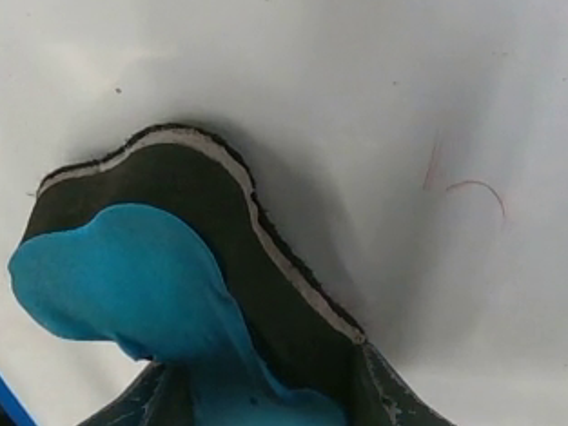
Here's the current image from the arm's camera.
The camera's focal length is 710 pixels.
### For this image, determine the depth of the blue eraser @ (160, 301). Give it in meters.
It's roughly 0.106 meters from the lens.

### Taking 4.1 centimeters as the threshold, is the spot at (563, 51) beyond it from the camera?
Yes

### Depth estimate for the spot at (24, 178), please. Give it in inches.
The camera is 5.3 inches from the spot at (24, 178).

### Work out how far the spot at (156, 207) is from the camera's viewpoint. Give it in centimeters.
Estimated at 10.1 centimeters.

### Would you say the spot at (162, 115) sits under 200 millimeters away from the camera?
Yes

